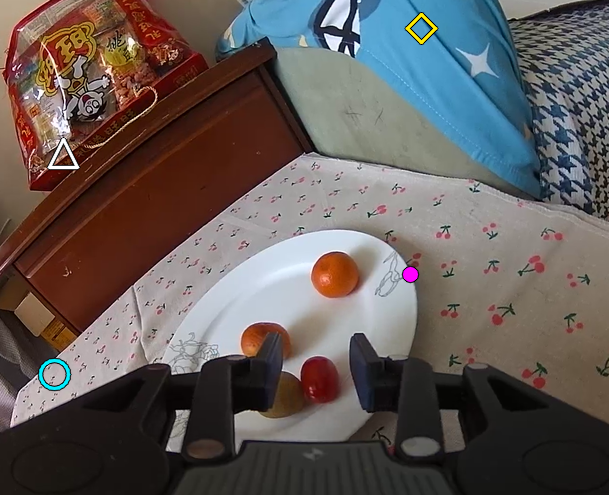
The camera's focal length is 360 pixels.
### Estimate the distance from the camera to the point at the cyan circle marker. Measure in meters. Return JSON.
{"estimate_m": 0.388}

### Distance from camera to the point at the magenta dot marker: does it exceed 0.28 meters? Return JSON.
{"estimate": false}

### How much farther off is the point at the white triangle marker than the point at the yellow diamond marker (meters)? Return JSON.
{"estimate_m": 0.346}

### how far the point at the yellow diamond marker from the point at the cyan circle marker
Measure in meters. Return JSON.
{"estimate_m": 0.552}

